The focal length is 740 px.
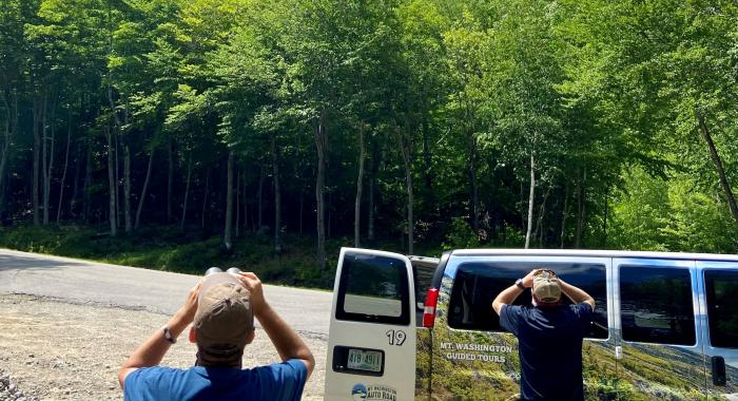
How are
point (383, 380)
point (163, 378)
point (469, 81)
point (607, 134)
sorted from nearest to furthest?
1. point (163, 378)
2. point (383, 380)
3. point (607, 134)
4. point (469, 81)

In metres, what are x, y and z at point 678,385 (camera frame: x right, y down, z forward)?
(2.49, 1.49, 5.94)

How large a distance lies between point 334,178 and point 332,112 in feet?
37.2

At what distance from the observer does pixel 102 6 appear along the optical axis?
139 feet

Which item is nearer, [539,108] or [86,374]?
[86,374]

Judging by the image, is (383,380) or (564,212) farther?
(564,212)

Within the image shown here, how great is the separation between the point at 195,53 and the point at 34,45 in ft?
38.6

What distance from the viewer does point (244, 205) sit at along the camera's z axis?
45.4 metres

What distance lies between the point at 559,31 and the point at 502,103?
338cm

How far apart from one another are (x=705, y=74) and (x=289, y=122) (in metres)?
19.8

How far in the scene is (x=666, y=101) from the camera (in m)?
20.8

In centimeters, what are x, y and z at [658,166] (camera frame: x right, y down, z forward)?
(1107, -131, 2827)

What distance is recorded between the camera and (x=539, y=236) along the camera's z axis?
115 feet

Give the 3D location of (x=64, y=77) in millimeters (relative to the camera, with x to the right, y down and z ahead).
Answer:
(-18674, -7541, 45375)

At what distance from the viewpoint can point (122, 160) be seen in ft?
168

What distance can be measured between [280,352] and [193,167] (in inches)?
1782

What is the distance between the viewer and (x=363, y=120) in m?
31.6

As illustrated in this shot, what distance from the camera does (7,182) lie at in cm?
5378

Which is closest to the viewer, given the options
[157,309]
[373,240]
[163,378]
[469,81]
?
[163,378]

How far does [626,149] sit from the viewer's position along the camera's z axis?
27125 mm

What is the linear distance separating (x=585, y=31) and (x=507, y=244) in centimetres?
1307

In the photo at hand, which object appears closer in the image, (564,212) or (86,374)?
(86,374)

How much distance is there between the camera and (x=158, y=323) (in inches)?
601
